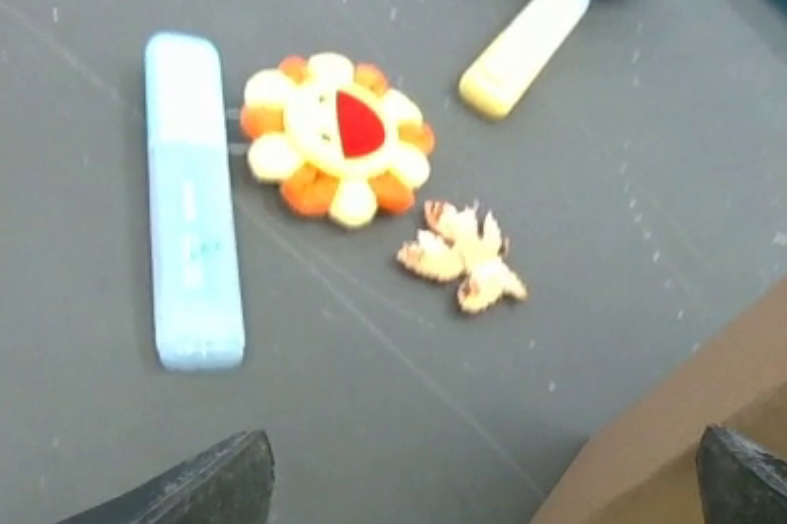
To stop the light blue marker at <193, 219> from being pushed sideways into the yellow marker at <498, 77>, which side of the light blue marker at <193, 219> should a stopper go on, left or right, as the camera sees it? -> Right.
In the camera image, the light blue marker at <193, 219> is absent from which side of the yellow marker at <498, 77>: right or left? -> Right.
